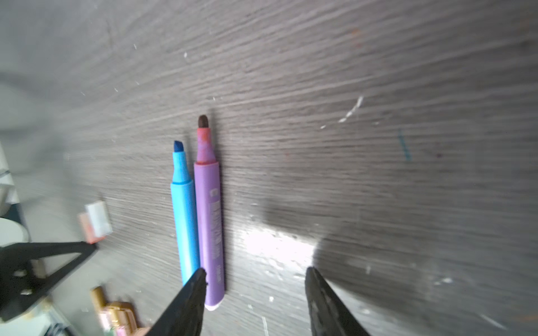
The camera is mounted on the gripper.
Question: Width across the purple marker @ (x=210, y=226), please. Use centimetres. Leave out the unit.
Answer: 1.5

Question: Figure out the length of the purple marker @ (x=210, y=226). Use centimetres. Leave out the unit.
Answer: 9.1

Question: Compute the depth of the blue marker @ (x=185, y=214) in camera coordinates. Use centimetres. Leave out the unit.
Answer: 12.2

